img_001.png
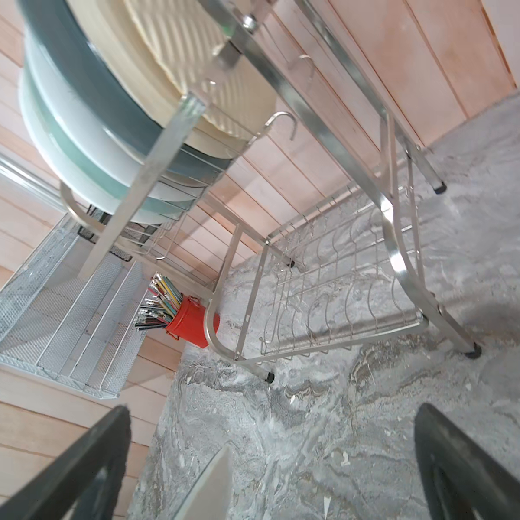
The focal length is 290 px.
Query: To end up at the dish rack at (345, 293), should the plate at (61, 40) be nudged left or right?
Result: Right
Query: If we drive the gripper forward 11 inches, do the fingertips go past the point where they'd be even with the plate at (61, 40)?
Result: Yep
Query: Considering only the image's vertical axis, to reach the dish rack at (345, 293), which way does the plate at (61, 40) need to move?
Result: Down
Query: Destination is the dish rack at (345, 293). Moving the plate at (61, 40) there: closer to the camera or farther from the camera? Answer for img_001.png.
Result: Farther
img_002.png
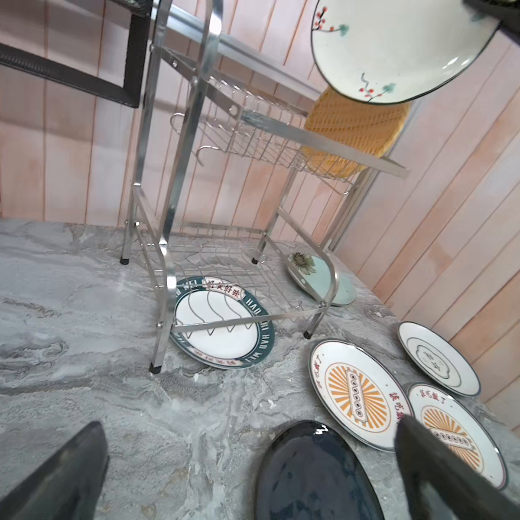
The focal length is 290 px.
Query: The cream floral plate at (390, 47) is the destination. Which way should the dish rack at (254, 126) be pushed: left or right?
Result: Right
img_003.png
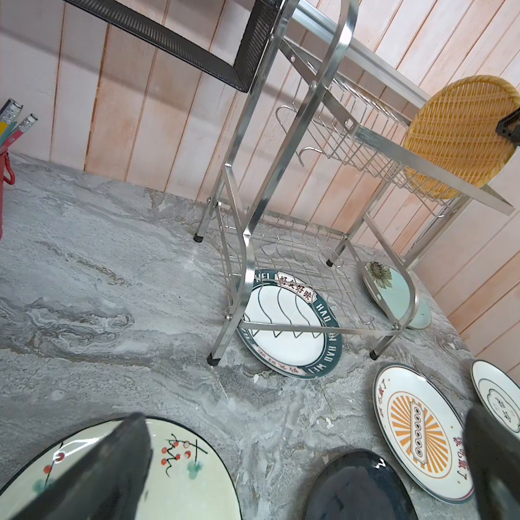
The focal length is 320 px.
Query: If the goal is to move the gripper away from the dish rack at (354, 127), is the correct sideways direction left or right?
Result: Left
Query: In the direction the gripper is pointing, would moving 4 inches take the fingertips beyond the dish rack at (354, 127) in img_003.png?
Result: Nope
